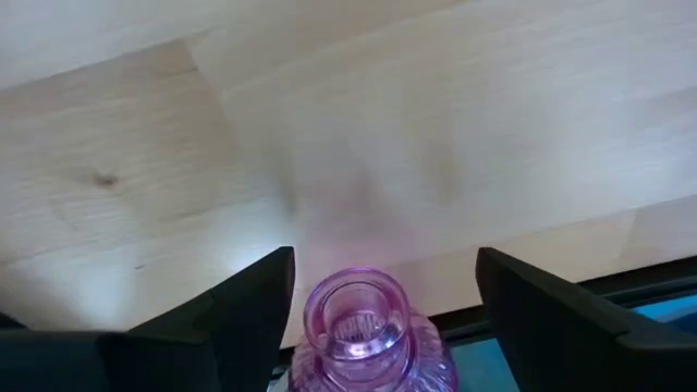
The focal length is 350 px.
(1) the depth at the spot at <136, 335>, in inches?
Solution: 1.6in
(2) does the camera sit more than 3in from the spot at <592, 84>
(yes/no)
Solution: Yes
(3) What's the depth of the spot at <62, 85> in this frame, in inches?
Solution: 3.1in
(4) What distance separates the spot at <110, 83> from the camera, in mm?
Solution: 80mm
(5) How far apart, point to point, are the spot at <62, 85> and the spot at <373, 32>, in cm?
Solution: 7.2cm
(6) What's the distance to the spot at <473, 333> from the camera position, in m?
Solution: 0.173m
